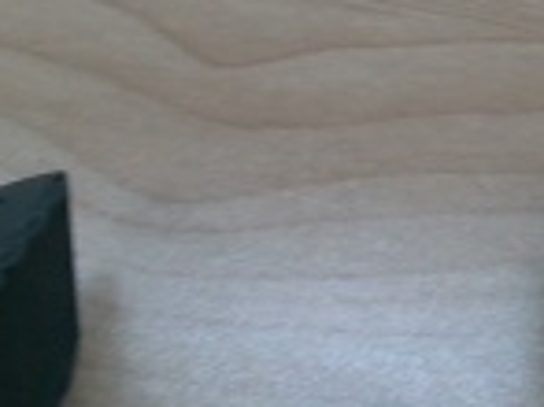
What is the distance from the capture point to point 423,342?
10.7 cm

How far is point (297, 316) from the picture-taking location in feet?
0.356

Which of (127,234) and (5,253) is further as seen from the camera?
(127,234)

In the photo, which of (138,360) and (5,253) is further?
(138,360)

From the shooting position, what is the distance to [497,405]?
0.338 ft

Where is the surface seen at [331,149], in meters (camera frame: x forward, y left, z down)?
(0.120, -0.009, -0.008)

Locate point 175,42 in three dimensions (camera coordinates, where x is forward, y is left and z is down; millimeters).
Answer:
(129, 15, -26)

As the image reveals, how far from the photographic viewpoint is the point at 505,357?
4.18 inches

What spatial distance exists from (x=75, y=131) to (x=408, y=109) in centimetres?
5.1

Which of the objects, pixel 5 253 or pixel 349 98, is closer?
pixel 5 253

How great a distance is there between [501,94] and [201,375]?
0.206 feet

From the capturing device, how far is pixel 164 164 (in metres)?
0.119

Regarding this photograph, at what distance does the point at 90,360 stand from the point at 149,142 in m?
0.034

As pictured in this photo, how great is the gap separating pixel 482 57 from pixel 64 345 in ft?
0.255

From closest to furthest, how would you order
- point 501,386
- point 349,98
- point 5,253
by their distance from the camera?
point 5,253 < point 501,386 < point 349,98

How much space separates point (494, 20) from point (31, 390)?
0.094 meters

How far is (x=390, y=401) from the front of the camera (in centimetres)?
10.3

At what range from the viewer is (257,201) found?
11.6cm

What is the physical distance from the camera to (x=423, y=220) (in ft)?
0.377

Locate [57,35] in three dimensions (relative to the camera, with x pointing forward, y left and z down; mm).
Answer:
(130, 35, -27)

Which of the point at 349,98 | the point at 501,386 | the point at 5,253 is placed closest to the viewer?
the point at 5,253

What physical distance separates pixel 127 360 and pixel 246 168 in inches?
1.28

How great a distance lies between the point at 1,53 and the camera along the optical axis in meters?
0.128
